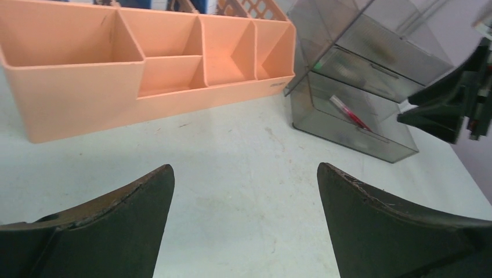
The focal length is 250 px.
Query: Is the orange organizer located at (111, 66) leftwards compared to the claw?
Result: yep
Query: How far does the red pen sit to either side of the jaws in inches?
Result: right 6.9 inches
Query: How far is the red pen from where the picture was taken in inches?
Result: 18.0 inches
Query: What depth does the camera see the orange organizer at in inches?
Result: 7.1 inches
